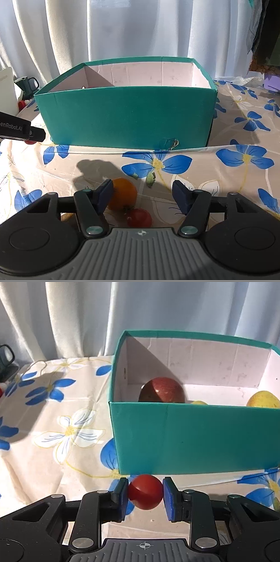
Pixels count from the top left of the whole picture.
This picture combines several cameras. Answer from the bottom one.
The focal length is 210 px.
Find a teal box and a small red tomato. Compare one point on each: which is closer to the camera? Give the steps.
Teal box: pixel (213, 437), depth ≈ 20.1 cm
Small red tomato: pixel (145, 492), depth ≈ 12.8 cm
Compare the depths: 12.8 < 20.1
Closer to the camera: small red tomato
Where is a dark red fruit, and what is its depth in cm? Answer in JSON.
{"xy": [162, 390], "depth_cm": 26.9}
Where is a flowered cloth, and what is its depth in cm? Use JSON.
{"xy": [37, 404], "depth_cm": 35.3}
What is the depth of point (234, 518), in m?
0.073
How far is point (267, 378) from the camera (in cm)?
35.9
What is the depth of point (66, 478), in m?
0.244
